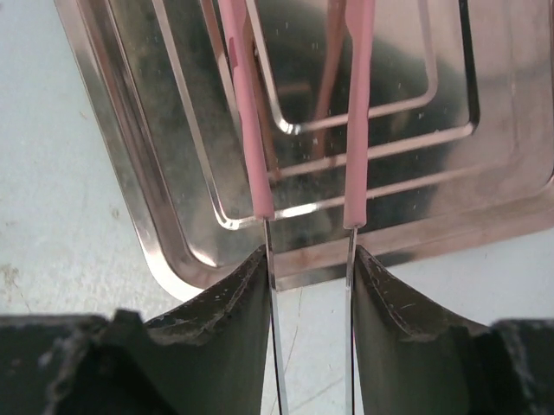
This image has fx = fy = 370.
the silver tray at pixel <530, 199> left or right of hand - right
the silver tray at pixel <530, 199> depth along approach from fingertips - 62 millimetres
